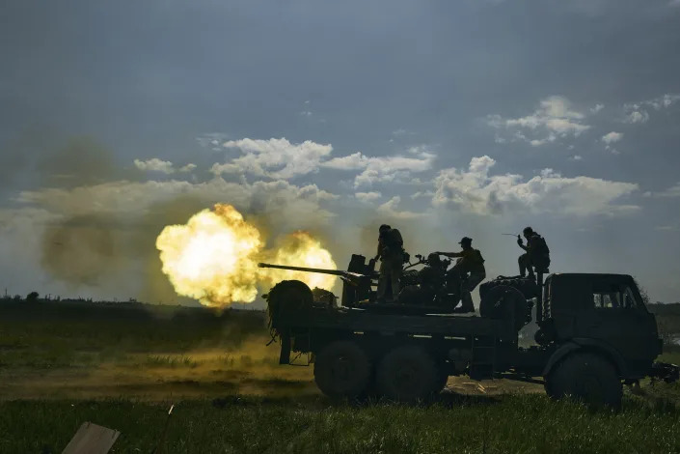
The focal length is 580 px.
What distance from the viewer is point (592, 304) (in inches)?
511

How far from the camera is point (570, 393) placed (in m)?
12.5

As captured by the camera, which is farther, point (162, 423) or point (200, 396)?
point (200, 396)

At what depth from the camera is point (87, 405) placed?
1073 cm

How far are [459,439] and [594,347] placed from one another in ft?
18.5

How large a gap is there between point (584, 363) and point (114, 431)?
10810 millimetres

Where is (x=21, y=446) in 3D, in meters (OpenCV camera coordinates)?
(-4.17, 2.87, 7.64)

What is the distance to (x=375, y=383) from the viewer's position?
45.1 feet

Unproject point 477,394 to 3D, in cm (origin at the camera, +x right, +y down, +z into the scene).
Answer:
(372, 451, 1572)

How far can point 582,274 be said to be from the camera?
1316 centimetres

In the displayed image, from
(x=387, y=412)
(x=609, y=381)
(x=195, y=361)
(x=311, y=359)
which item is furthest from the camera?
(x=195, y=361)

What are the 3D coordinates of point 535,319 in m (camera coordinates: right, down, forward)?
(4.70, 2.21, 14.01)

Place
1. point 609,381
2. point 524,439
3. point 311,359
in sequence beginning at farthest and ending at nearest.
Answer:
point 311,359 → point 609,381 → point 524,439

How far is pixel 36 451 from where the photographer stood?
762 cm

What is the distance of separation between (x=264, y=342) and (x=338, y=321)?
614 inches

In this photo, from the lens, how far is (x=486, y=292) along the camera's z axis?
13984mm

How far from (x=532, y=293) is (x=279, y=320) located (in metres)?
6.05

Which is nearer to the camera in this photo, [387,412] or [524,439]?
[524,439]

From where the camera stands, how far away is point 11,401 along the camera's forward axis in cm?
1115

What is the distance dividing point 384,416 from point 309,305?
175 inches

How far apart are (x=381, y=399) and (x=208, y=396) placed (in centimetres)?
405

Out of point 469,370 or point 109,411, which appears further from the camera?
point 469,370

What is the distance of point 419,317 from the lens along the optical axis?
13.7 metres
